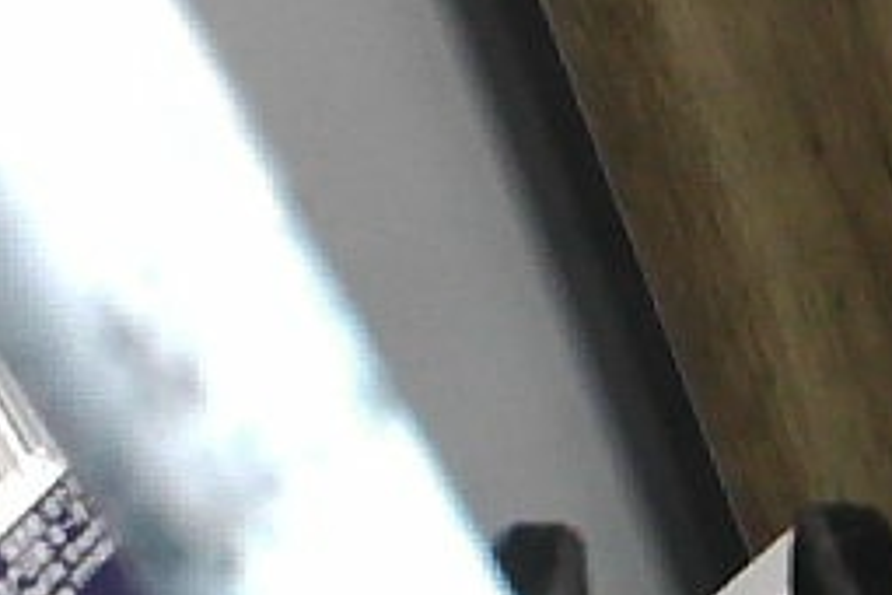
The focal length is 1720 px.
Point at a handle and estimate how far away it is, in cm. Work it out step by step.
Position in the image: (131, 344)
Opposite edges: (15, 373), (291, 208)
Size in pixels = √((291 - 15)² + (373 - 208)²) = 322 px
Physical size ≈ 1.0 cm
Depth = focal length · physical size / size in pixels = 1720 · 1.0 / 322 = 5.3 cm
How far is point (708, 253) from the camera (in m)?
1.278
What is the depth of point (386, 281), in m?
1.300
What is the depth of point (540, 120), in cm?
141.6
